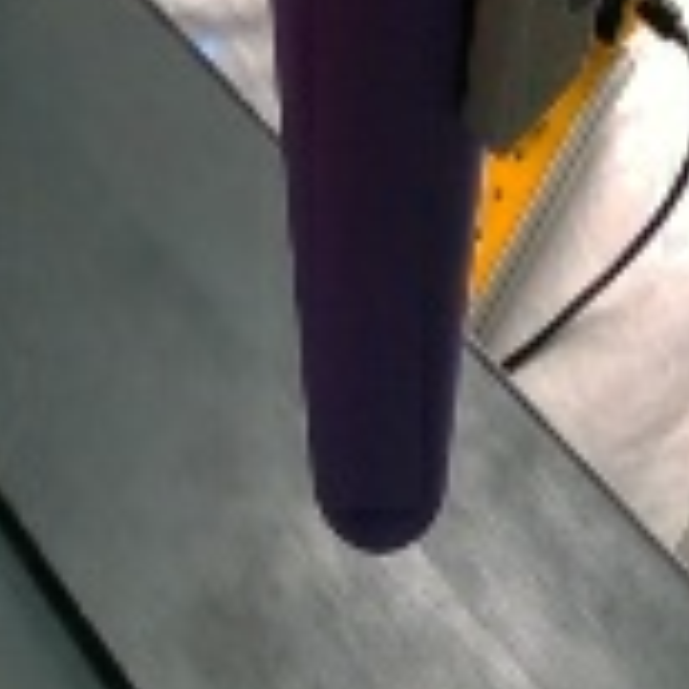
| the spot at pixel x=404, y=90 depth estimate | 12.8 centimetres. |
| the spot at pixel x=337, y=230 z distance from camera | 15.1 centimetres. |
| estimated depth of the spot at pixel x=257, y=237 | 52.7 centimetres. |
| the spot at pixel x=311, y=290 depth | 16.9 centimetres. |
